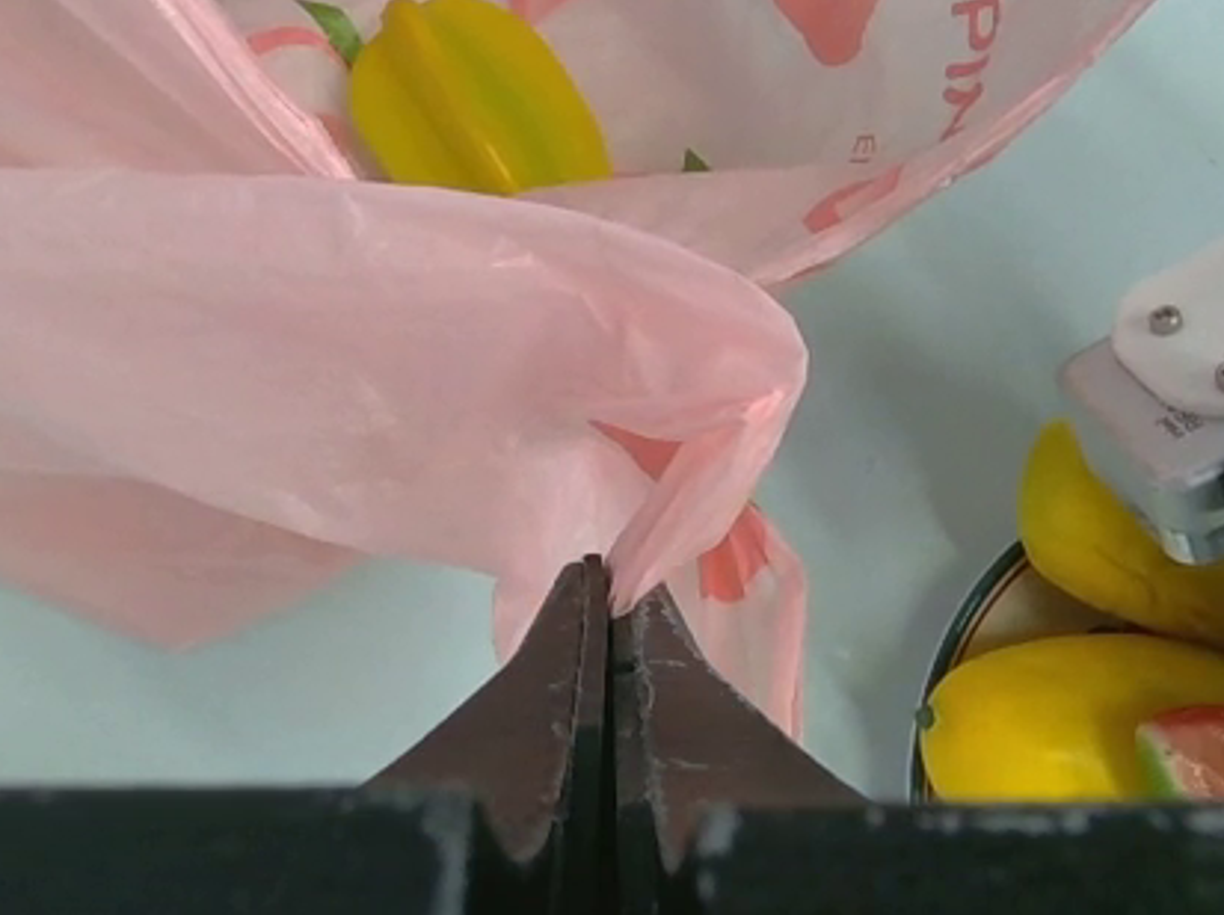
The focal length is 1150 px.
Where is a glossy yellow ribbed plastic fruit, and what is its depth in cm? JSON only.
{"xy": [466, 105], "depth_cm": 32.3}
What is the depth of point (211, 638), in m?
0.310
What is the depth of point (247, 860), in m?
0.032
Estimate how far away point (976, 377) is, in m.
0.365
